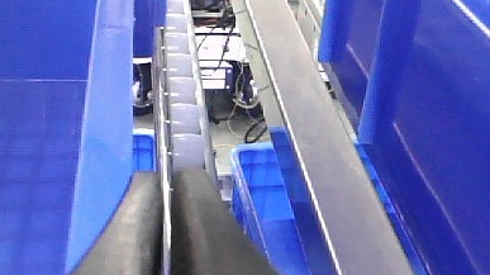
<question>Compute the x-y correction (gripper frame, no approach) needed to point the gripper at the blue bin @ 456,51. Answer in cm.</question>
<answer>right: 14.1 centimeters, down: 3.7 centimeters</answer>
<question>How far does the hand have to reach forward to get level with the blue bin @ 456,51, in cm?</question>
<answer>roughly 17.9 centimeters</answer>
